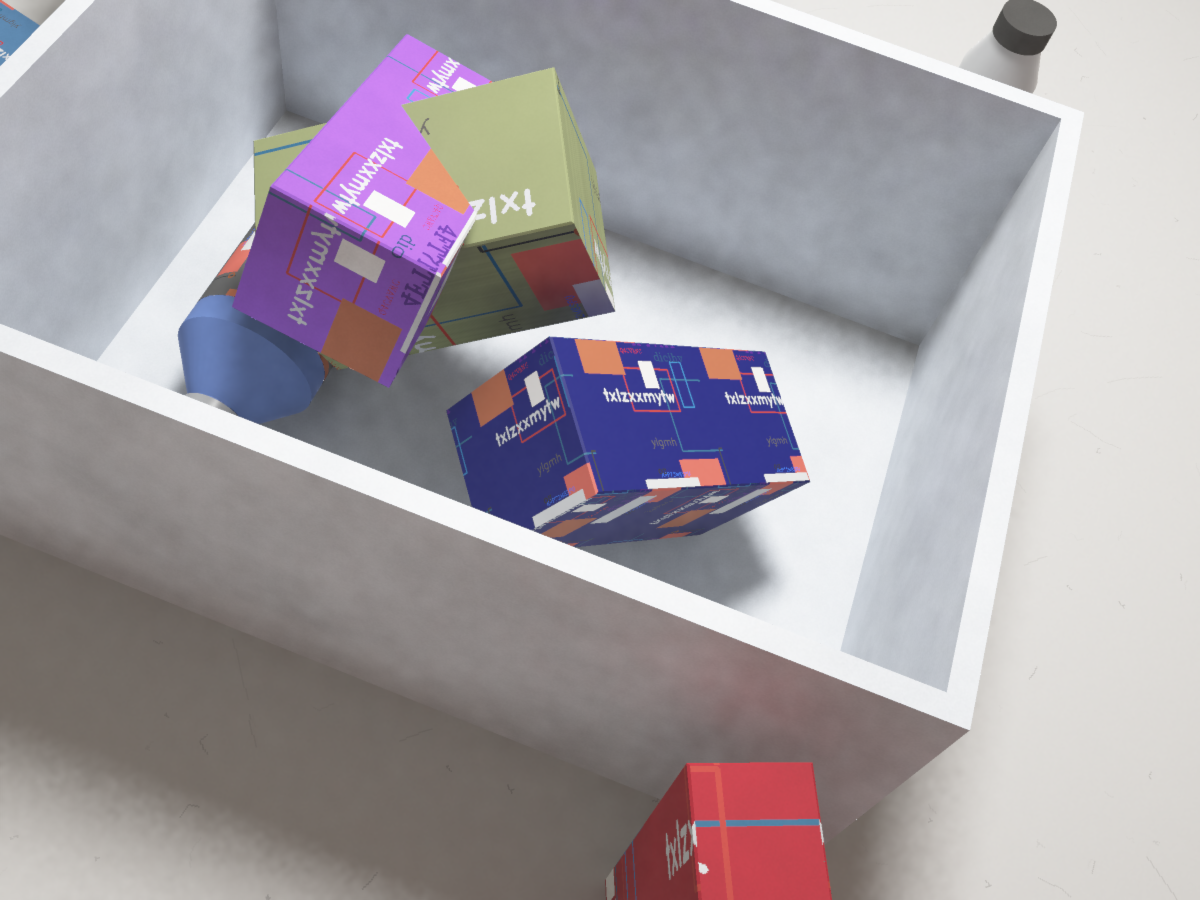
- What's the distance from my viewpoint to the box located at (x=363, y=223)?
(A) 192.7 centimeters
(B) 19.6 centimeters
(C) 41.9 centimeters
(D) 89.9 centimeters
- (C)
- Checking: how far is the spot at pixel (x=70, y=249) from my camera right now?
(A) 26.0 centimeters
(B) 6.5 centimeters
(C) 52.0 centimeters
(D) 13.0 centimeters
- (C)
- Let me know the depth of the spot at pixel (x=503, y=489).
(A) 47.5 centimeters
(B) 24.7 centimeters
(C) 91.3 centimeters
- (A)
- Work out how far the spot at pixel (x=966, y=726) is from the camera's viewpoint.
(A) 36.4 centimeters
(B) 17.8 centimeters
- (A)
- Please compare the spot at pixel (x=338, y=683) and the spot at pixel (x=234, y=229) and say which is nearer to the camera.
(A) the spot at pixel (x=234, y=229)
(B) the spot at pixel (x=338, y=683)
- (B)
